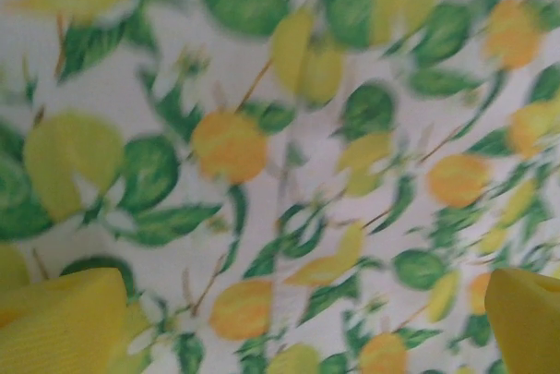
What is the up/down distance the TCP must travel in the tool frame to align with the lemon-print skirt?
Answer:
Just 26 mm up.
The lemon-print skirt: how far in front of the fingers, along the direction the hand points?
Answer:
About 42 mm, forward only.
